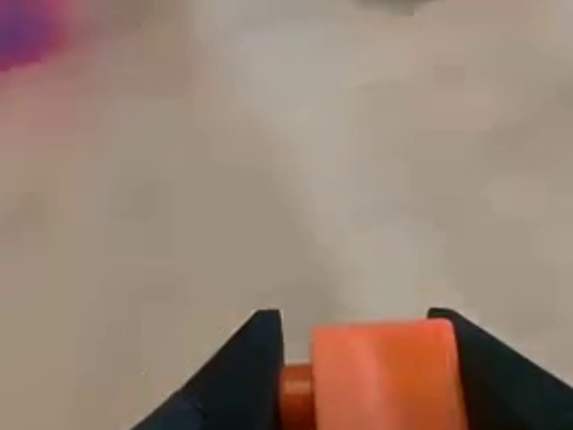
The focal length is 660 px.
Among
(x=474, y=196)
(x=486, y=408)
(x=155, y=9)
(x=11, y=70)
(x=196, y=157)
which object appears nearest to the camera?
(x=486, y=408)

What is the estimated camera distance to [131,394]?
0.916 ft

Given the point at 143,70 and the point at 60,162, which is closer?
the point at 60,162

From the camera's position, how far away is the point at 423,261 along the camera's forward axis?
12.18 inches

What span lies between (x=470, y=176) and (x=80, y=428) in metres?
0.223

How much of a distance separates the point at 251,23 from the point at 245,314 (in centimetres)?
25.5

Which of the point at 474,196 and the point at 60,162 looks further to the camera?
the point at 60,162

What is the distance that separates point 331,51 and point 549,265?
211mm

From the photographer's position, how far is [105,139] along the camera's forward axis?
0.404 metres

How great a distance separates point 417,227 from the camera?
32.5 centimetres

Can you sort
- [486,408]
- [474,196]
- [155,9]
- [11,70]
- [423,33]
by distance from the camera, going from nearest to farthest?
[486,408], [474,196], [423,33], [11,70], [155,9]

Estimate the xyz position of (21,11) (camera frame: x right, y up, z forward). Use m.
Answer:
(-0.183, 0.141, 0.455)

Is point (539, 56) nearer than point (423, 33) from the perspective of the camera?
Yes

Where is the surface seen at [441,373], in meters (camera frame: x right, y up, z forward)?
(0.020, -0.020, 0.084)

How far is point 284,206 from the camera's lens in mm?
345

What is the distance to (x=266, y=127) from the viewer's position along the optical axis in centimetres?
39.2

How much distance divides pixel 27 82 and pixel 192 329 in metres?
0.259

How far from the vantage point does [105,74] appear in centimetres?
45.5

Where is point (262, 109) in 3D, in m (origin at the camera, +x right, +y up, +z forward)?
(-0.015, 0.065, 0.405)

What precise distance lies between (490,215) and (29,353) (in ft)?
0.749

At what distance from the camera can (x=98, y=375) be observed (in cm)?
28.8

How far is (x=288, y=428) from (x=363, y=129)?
307 millimetres

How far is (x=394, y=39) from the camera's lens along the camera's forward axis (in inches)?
17.30
